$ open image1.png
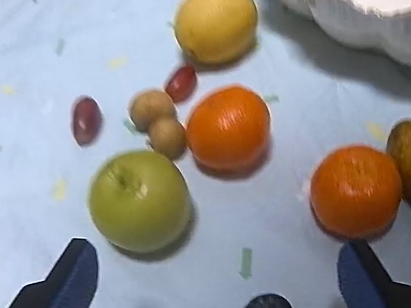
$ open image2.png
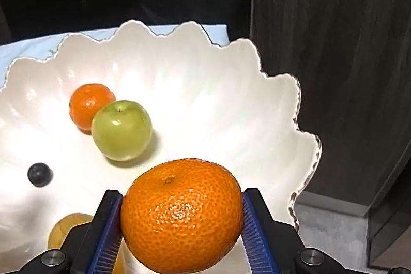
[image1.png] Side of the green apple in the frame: left.
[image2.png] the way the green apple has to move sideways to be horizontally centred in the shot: right.
